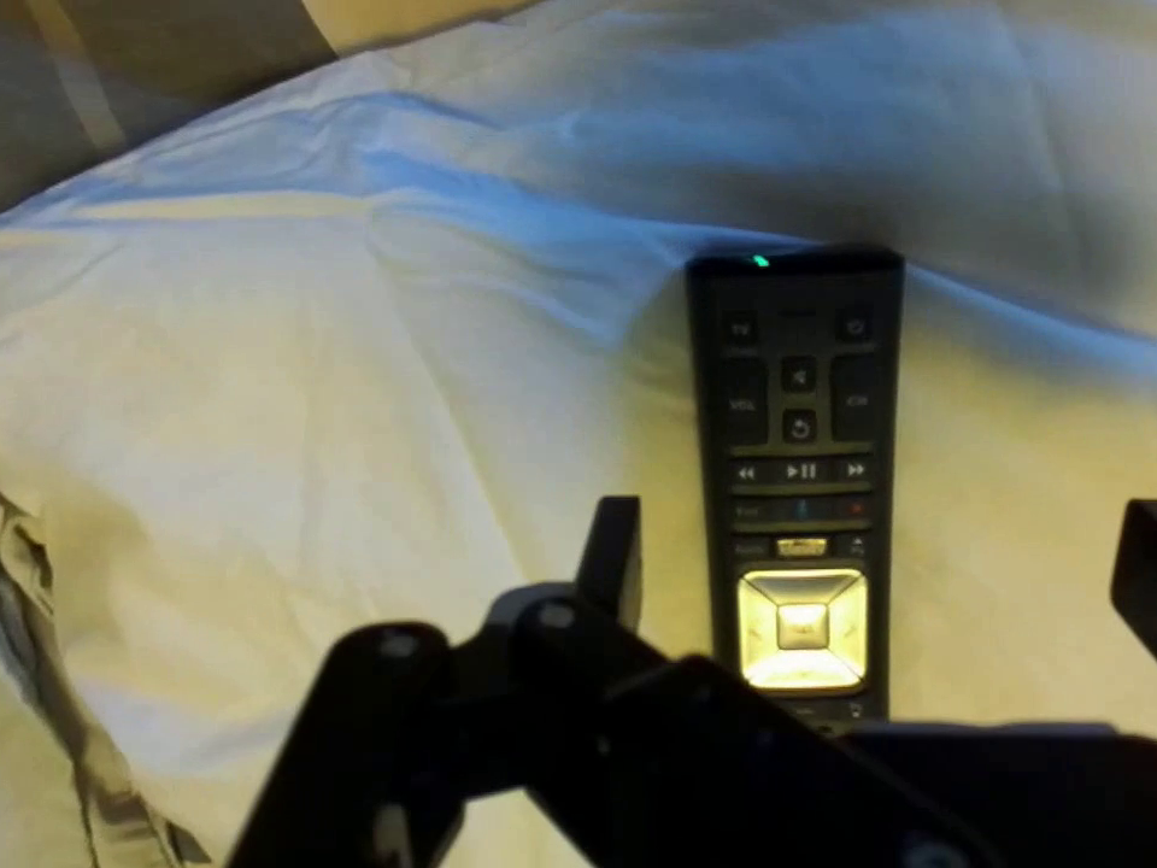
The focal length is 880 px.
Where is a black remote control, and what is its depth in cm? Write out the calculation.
Location: (793, 315)
Edges: (705, 490), (891, 490)
Span in pixels = 891 − 705 = 186 px
Actual span ≈ 4.3 cm
Depth = focal length × actual span / span in pixels = 880 × 4.3 / 186 = 20.3 cm
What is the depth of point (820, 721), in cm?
22.1
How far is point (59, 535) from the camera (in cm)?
24.1
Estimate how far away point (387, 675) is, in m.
0.10
